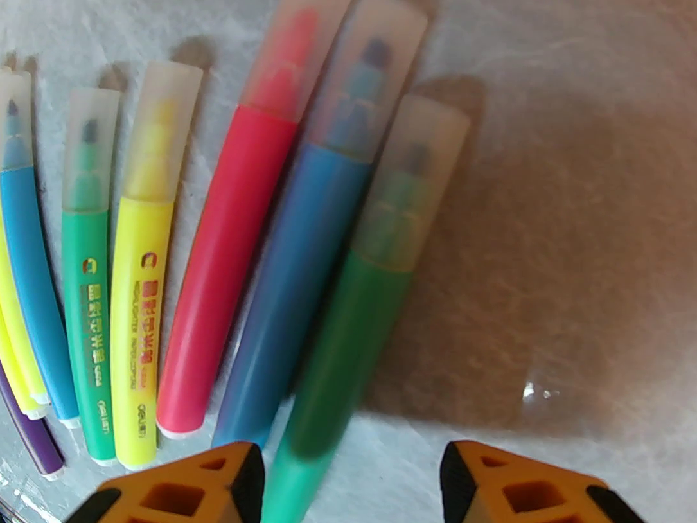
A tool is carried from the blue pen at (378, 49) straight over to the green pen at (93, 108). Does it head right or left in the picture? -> left
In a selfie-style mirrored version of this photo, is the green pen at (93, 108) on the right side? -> yes
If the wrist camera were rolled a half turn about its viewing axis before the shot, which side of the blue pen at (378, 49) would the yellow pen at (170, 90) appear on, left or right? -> right
